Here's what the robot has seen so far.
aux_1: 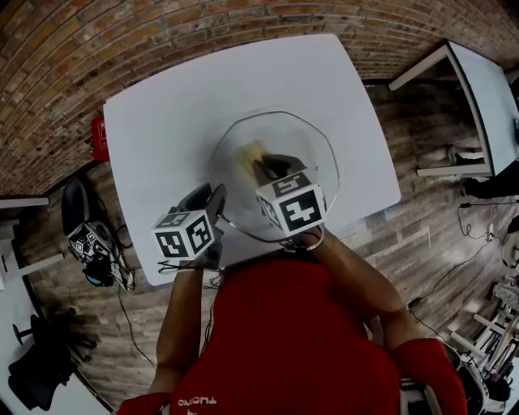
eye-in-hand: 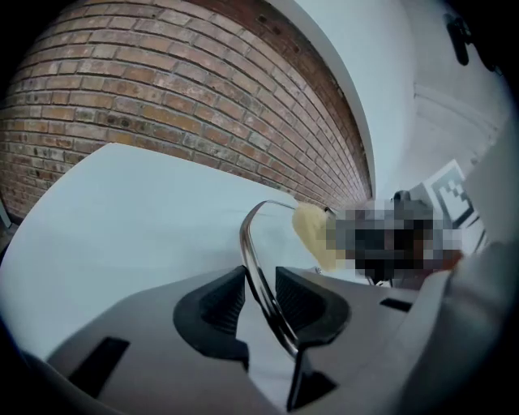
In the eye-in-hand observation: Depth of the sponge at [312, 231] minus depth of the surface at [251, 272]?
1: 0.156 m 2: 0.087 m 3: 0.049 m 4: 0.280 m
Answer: 3: 0.049 m
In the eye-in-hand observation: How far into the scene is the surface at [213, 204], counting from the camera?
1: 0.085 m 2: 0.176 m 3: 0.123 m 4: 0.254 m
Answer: 4: 0.254 m
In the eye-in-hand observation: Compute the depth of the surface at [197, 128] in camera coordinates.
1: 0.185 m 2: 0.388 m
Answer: 2: 0.388 m
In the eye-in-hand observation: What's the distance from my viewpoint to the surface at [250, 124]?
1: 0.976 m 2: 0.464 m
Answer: 2: 0.464 m
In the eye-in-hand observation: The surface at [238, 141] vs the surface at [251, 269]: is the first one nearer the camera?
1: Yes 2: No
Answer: 2: No
